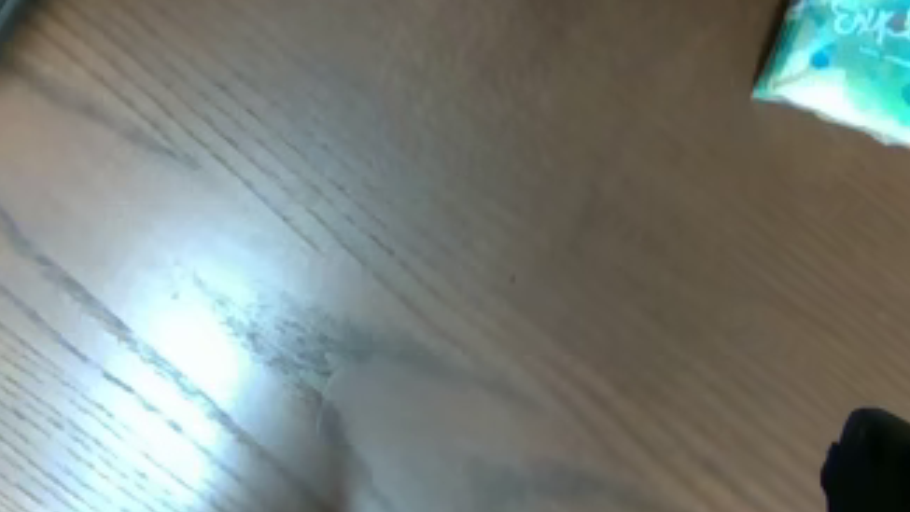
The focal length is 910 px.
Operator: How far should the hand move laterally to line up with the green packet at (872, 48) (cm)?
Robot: 15.5cm to the right
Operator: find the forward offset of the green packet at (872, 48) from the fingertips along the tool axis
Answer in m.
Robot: about 0.198m
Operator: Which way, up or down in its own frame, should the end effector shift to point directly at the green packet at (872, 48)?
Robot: down
